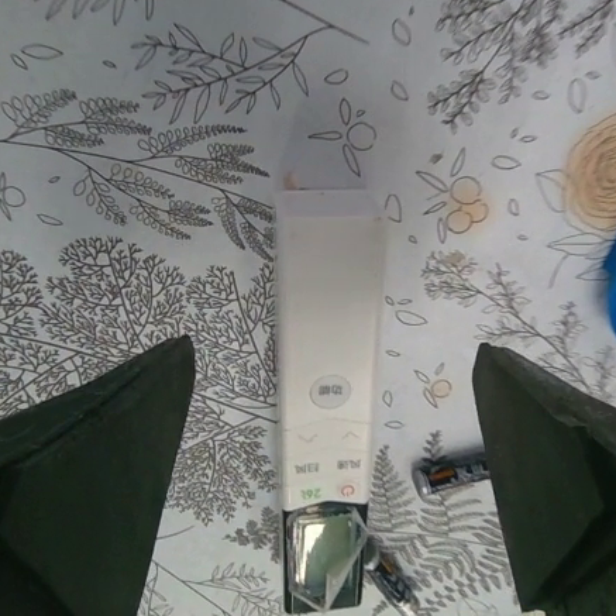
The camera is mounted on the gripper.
what's the side-to-side gap from the fingers to the battery near <448, 474>
(in centimetres) Reply in plain English.
For the fingers to line up with the battery near <448, 474>, the hand should shift 4.4 cm right.
Is the closest approach of the TCP's axis to the remote control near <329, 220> within 1 cm?
no
What is the forward (approach-axis) distance from the jaw tips to the battery near <448, 474>? (in centimetres) Reply in plain English.
The fingertips would draw even with the battery near <448, 474> after a forward move of 1.1 cm.
distance from camera to the remote control? (in centimetres) Reply in plain English.
The camera sees the remote control at a depth of 15.0 cm.
